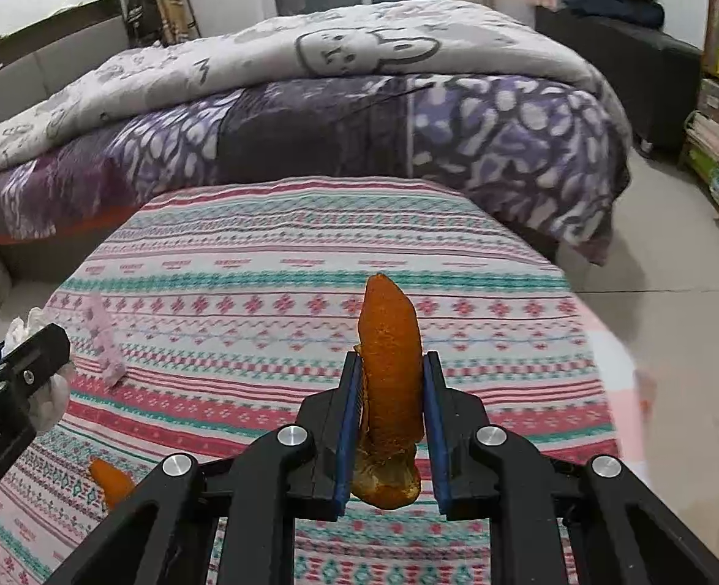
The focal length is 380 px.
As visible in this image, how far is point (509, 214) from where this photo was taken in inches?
17.38

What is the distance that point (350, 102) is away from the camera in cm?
43.4

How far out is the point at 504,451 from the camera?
0.070 metres

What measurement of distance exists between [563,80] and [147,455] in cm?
62.8

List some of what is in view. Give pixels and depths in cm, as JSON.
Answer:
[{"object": "orange peel", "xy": [387, 362], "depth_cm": 11.1}]

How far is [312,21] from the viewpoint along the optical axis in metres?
1.032

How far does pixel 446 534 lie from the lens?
176 mm

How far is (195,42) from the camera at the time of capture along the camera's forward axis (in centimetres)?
147.1

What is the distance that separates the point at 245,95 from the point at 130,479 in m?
0.521

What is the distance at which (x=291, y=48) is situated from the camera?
47.7 centimetres

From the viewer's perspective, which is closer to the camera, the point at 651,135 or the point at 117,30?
the point at 651,135

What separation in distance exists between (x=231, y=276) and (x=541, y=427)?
28.5 cm

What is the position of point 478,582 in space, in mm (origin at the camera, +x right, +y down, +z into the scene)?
(58, 158, 152)

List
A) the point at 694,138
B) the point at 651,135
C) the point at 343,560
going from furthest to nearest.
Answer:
the point at 651,135 > the point at 694,138 > the point at 343,560

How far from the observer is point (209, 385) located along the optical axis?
0.269m

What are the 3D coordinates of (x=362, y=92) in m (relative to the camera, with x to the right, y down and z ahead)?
(0.000, -0.254, 0.435)

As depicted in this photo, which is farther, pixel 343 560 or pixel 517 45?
pixel 517 45

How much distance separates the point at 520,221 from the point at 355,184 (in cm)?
21.3
